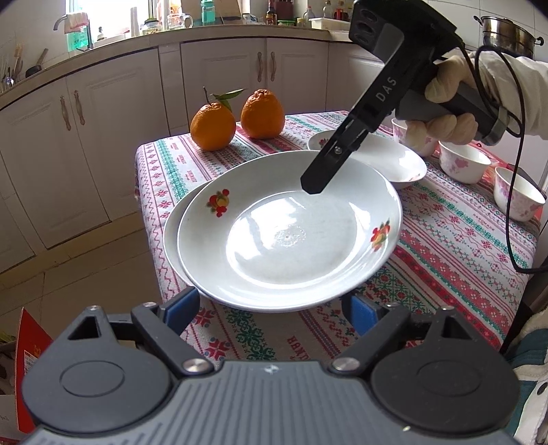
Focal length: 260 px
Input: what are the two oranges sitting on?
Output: the patterned tablecloth
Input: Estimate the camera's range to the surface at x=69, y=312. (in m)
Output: 0.752 m
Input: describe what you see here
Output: A black gripper is at work over a table with a red patterned cloth, white plates, bowls and two oranges, in a kitchen with white cabinets, and a game controller shows in the foreground.
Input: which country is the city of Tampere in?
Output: Tampere is in Finland.
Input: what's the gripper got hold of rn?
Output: It's holding a white oval plate with small floral decorations by the rim.
